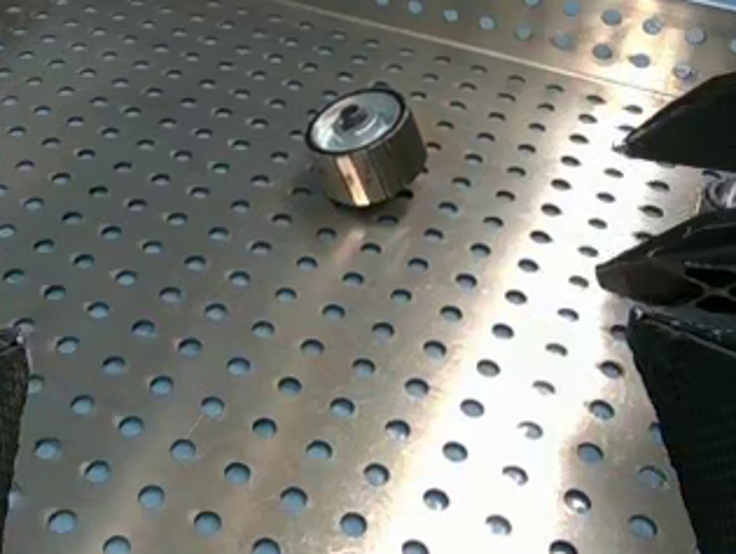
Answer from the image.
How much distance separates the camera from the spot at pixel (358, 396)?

Roughly 24.7 cm

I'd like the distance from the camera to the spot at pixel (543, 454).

Roughly 24.2 cm

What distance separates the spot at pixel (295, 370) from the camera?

Roughly 25.1 cm

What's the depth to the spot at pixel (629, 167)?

Roughly 33.1 cm

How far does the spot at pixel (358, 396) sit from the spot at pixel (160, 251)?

Roughly 7.9 cm

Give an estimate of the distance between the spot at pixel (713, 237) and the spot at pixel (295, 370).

Roughly 11.0 cm

